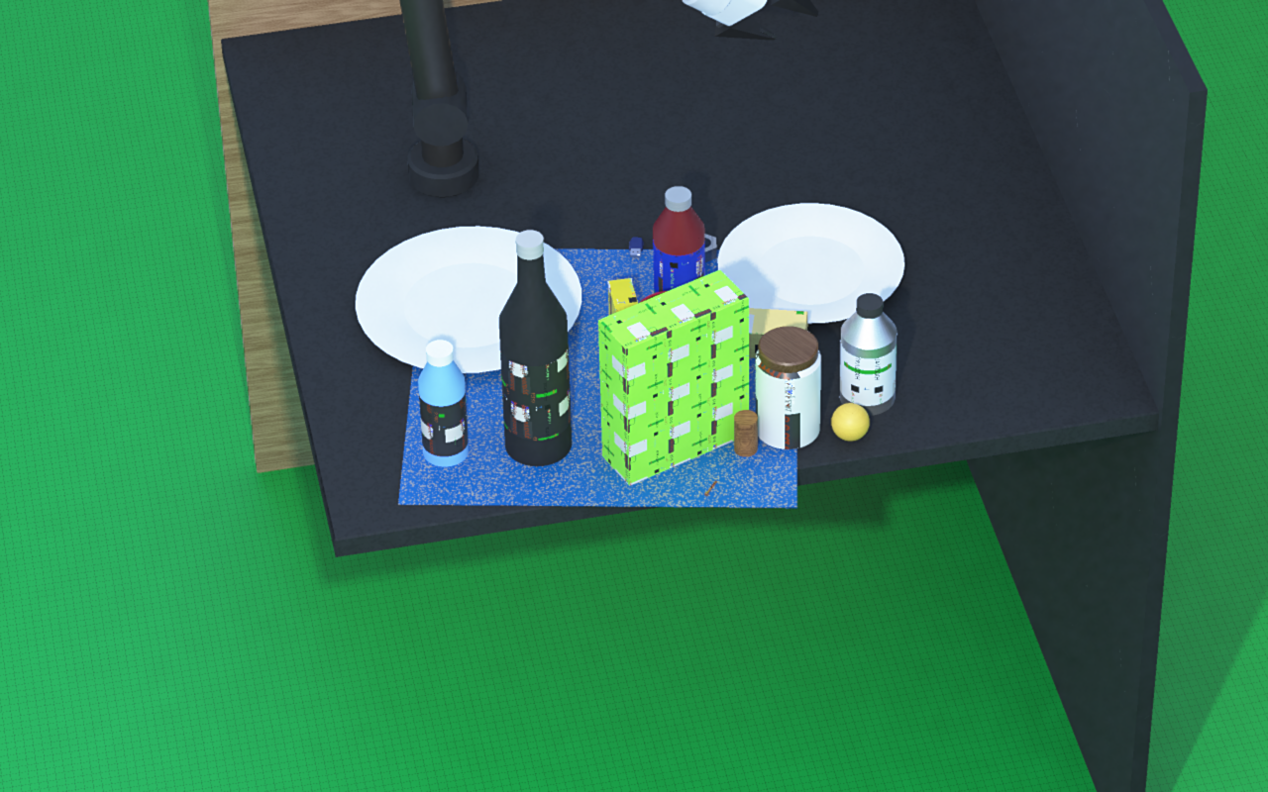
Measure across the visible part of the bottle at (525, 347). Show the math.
True size: about 7.4 cm
Endpoints: (500, 349), (568, 346)
Size in pixels = sqrt((568 - 500)^2 + (349 - 346)^2) = 68 px
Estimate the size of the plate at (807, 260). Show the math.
True size: about 21.5 cm
Endpoints: (725, 239), (897, 283)
Size in pixels = sqrt((897 - 725)^2 + (283 - 239)^2) = 178 px
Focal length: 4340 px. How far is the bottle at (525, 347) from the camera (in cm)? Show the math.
Distance from the camera = focal length * true size / size in pixels = 4340 * 7.4 / 68 = 472.3 cm
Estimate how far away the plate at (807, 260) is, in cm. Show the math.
Distance from the camera = focal length * true size / size in pixels = 4340 * 21.5 / 178 = 524.2 cm
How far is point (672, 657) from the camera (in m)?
5.697
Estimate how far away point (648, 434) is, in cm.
481.4
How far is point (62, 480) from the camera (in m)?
5.974
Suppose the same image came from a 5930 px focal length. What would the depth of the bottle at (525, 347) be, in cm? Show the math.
Distance from the camera = focal length * true size / size in pixels = 5930 * 7.4 / 68 = 645.3 cm
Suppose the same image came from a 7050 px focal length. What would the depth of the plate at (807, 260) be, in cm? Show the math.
Distance from the camera = focal length * true size / size in pixels = 7050 * 21.5 / 178 = 851.5 cm
